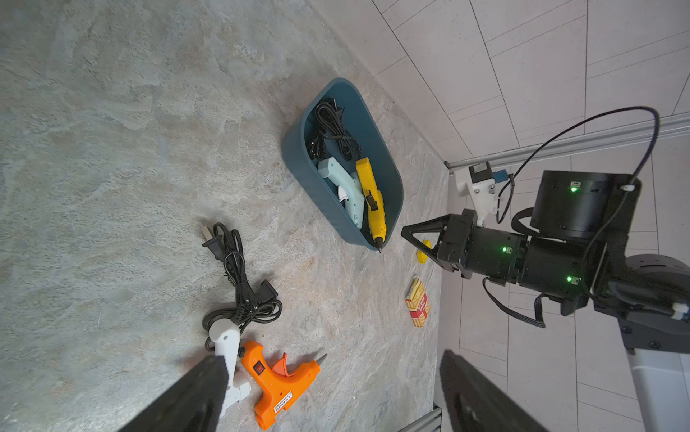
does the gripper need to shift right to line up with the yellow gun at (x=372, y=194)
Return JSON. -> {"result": true}
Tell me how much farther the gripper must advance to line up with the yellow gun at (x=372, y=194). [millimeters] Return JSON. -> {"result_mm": 361}
